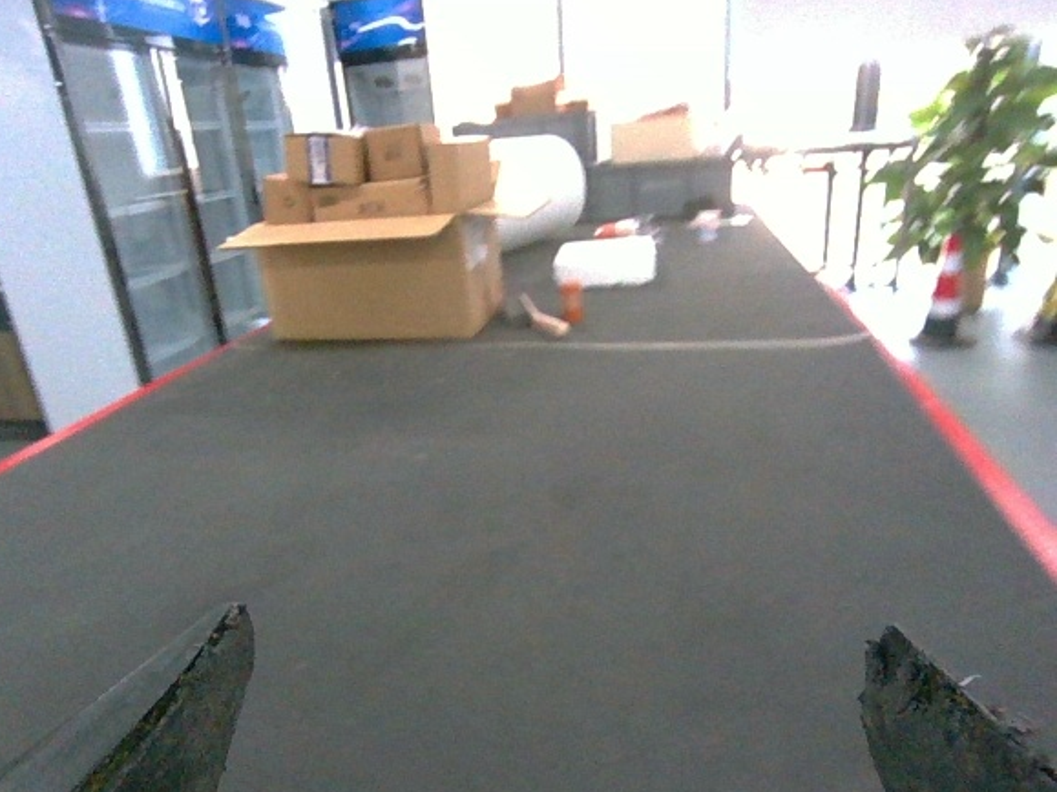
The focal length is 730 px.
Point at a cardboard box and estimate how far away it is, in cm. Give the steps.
Position in the image: (320, 159)
Edge pixels: (287, 160), (364, 157)
Size in the image = √((364 − 287)² + (160 − 157)²) = 77 px
Actual size ≈ 14.6 cm
Distance = focal length × actual size / size in the image = 730 × 14.6 / 77 = 138.4 cm
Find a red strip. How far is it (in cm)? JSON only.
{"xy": [137, 395], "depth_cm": 130.8}
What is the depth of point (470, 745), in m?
0.51
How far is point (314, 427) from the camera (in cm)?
110.6
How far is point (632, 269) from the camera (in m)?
1.83
